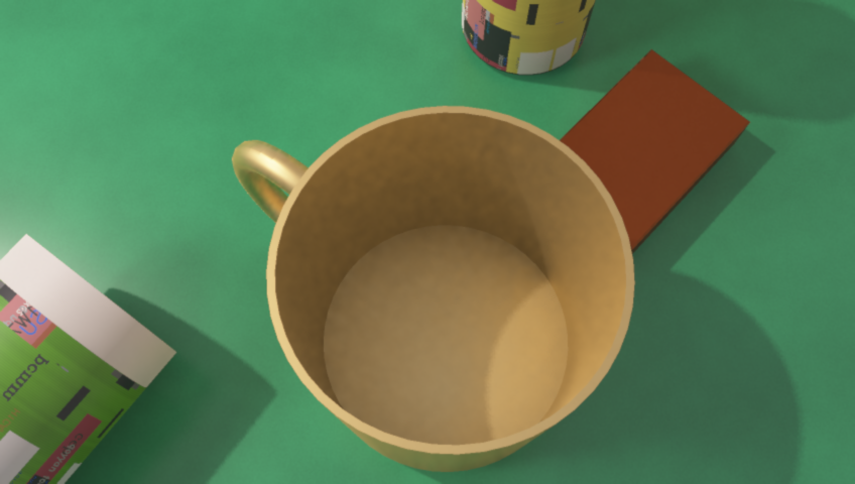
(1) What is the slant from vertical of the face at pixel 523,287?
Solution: 90 deg
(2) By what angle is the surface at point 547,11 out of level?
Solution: 90 deg
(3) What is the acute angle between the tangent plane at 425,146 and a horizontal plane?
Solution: 88 deg
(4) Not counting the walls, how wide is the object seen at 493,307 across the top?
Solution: 94 mm
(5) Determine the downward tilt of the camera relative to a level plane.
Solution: 69 deg
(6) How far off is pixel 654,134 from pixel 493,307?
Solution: 91 mm
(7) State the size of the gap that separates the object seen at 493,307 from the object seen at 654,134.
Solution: 21 mm
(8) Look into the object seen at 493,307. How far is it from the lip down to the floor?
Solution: 78 mm
